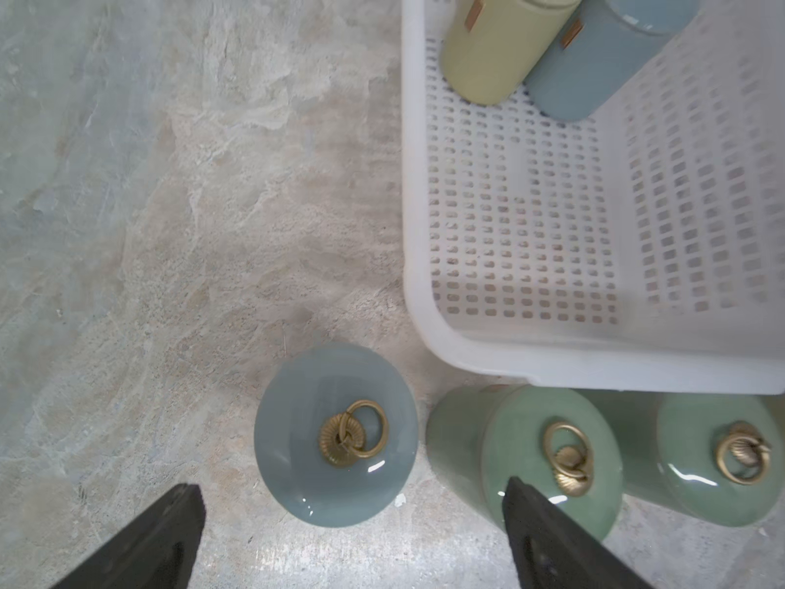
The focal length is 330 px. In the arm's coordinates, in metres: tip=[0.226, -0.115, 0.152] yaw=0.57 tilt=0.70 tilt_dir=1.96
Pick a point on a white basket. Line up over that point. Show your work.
White basket: at (621, 250)
Spot straight below the gripper: (340, 457)
Offset right in the image ≈ 0.256 m
Offset up in the image ≈ 0.135 m
Image right, in the arm's axes = (cos(yaw), sin(yaw)) = (cos(0.57), sin(0.57)) = (0.842, 0.540)
Image up, in the arm's axes = (-sin(yaw), cos(yaw)) = (-0.540, 0.842)
Move = offset right × image right + offset up × image up = 0.256 × (0.842, 0.540) + 0.135 × (-0.540, 0.842) = (0.143, 0.252) m
Target = tip + move = (0.226, -0.115) + (0.143, 0.252) = (0.369, 0.137) m
Length of the move = √(0.143² + 0.252²) = 0.290 m
Lined up before the move (within 0.02 m)? 0.290 ≥ 0.02, so no
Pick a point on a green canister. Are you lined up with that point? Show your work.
Green canister: at (533, 434)
Spot straight below the gripper: (340, 457)
Offset right in the image ≈ 0.096 m
Offset up in the image ≈ 0.006 m
Image right, in the arm's axes = (cos(yaw), sin(yaw)) = (cos(0.57), sin(0.57)) = (0.842, 0.540)
Image up, in the arm's axes = (-sin(yaw), cos(yaw)) = (-0.540, 0.842)
Move = offset right × image right + offset up × image up = 0.096 × (0.842, 0.540) + 0.006 × (-0.540, 0.842) = (0.078, 0.057) m
Target = tip + move = (0.226, -0.115) + (0.078, 0.057) = (0.304, -0.058) m
Length of the move = √(0.078² + 0.057²) = 0.097 m
Lined up (within 0.02 m)? 0.097 ≥ 0.02, so no
